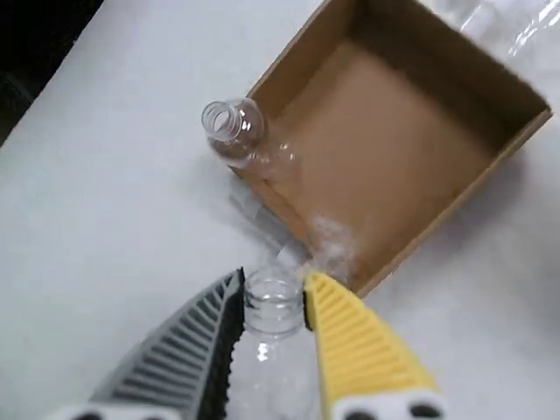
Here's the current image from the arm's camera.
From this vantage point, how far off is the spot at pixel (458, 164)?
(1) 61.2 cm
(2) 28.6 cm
2
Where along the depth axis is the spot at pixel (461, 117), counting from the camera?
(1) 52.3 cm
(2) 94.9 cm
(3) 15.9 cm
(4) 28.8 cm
4
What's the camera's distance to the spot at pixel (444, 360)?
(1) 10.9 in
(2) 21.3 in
1
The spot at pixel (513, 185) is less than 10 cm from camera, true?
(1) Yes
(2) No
2
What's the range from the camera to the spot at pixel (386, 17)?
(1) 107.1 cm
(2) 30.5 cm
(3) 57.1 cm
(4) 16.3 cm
2
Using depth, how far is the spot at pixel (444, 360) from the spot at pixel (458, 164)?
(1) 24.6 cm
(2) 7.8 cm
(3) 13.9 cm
3
